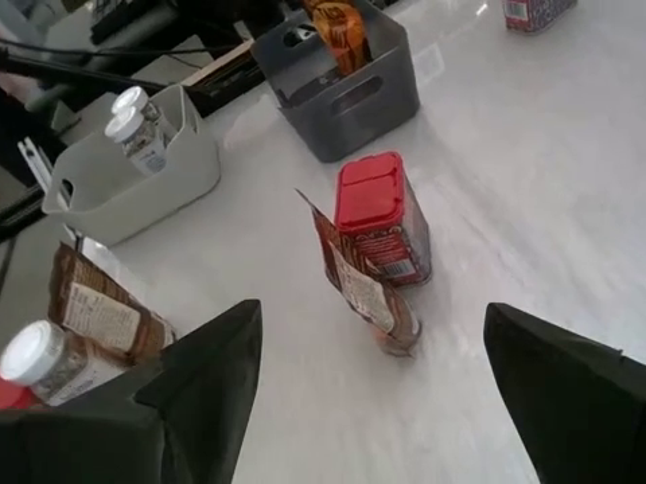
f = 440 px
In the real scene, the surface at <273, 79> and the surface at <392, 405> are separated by 42.0 cm, point to point.
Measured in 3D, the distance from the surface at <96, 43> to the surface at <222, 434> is 104.8 cm.
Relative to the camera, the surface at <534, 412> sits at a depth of 8.3 cm.
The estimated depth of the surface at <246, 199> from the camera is 48.9 cm.
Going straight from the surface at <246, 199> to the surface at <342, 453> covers 29.5 cm.
